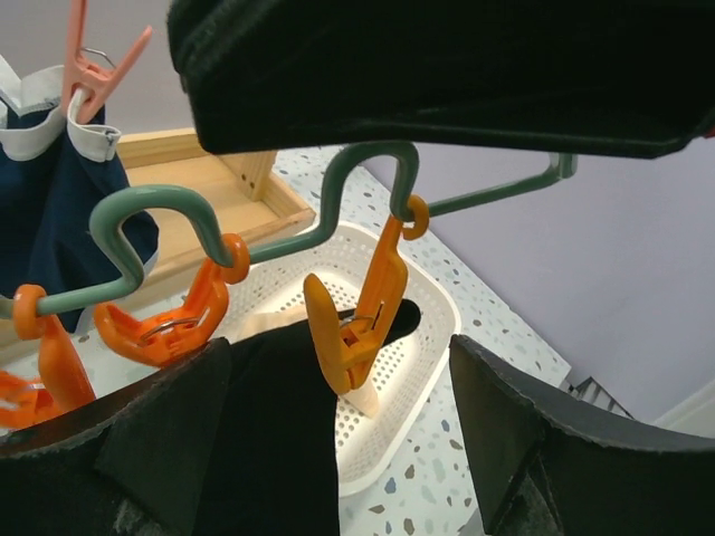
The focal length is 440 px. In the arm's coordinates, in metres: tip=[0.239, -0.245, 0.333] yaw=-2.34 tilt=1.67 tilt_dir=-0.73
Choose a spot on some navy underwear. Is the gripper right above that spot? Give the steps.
Navy underwear: at (45, 213)
Spot straight below the gripper: (340, 343)
Offset right in the picture ≈ -0.148 m
Offset up in the picture ≈ 0.110 m
Picture right, in the arm's axes = (cos(yaw), sin(yaw)) = (cos(-2.34), sin(-2.34)) = (-0.696, -0.718)
Picture up, in the arm's axes = (-sin(yaw), cos(yaw)) = (0.718, -0.696)
Move = offset right * picture right + offset up * picture up = -0.148 * (-0.696, -0.718) + 0.110 * (0.718, -0.696) = (0.182, 0.030) m
Target = tip + move = (0.239, -0.245) + (0.182, 0.030) = (0.421, -0.215) m
Length of the move = sqrt(0.182^2 + 0.030^2) = 0.184 m
Lined up (within 0.02 m)? 0.184 >= 0.02, so no
